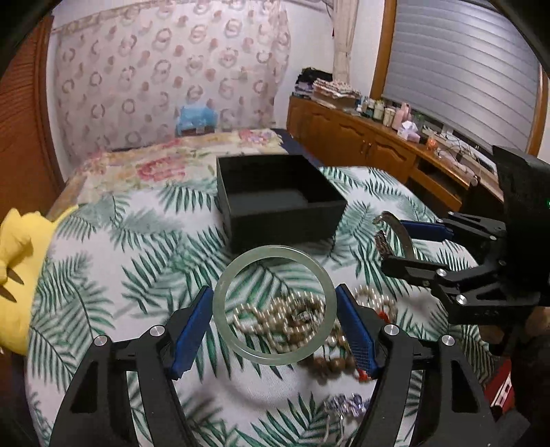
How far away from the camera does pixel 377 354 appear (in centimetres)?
6.4

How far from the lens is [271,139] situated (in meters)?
1.330

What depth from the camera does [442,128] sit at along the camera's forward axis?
1.117 metres

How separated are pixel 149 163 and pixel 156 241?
39.55 inches

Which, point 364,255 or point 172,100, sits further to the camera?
point 172,100

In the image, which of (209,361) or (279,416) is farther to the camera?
(209,361)

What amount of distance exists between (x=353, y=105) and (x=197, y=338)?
199.8 centimetres

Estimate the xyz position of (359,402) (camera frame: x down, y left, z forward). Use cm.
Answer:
(13.9, -6.9, 12.2)

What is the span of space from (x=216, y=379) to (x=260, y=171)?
10.31 inches

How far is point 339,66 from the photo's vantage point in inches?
60.39

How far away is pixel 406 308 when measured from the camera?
0.195 m

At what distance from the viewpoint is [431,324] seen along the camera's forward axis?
0.587 ft

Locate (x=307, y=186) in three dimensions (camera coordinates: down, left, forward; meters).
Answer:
(-0.069, -0.046, 0.299)

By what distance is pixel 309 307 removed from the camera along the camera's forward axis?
6.79 inches

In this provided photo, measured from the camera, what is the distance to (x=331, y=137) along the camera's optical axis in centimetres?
161.3

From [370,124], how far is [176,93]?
5.490 feet

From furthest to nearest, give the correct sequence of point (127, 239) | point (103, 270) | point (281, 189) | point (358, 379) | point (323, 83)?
point (323, 83) > point (281, 189) > point (127, 239) > point (103, 270) > point (358, 379)

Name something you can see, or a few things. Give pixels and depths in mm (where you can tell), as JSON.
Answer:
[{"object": "jade bangle", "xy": [274, 305]}, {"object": "black box", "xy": [280, 201], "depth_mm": 299}, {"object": "bed", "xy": [144, 254], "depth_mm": 205}]
